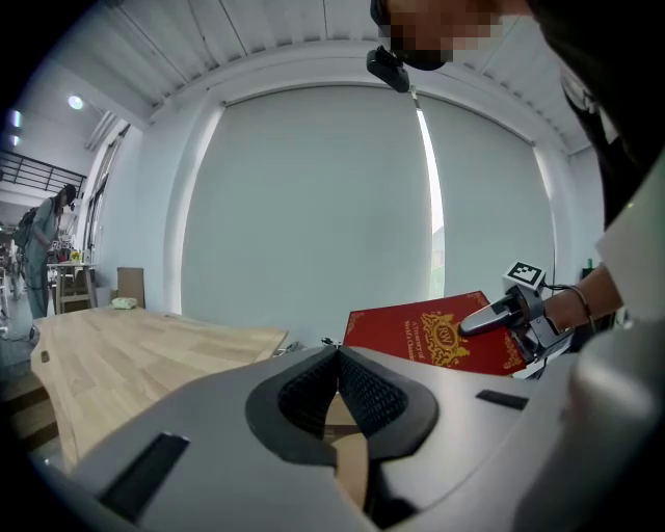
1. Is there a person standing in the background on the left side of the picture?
Yes, a person is standing in the background on the left.
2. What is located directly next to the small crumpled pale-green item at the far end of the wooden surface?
A brown cardboard-like panel.
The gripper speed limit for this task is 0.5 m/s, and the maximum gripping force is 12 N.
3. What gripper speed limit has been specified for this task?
The specified gripper speed limit is 0.5 m/s.
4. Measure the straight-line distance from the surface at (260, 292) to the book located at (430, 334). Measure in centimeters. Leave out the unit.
90.5
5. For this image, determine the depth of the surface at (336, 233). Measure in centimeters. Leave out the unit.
87.7
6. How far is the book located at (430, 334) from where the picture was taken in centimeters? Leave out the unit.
20.6
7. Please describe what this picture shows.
The picture shows a wide-angle view from a gripper in a bright room with large pale window blinds, a light wooden table, a red item with gold decoration held by another gripper device, and people nearby.
